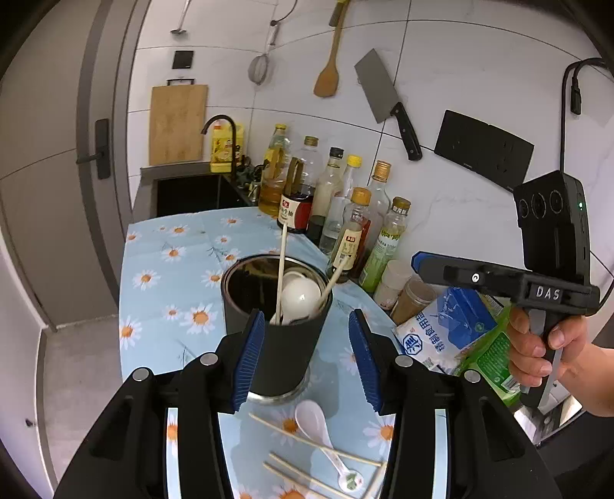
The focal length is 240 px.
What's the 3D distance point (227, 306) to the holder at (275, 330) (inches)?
1.8 in
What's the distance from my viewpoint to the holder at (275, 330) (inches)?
7.2 in
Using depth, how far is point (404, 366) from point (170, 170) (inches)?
44.6 in
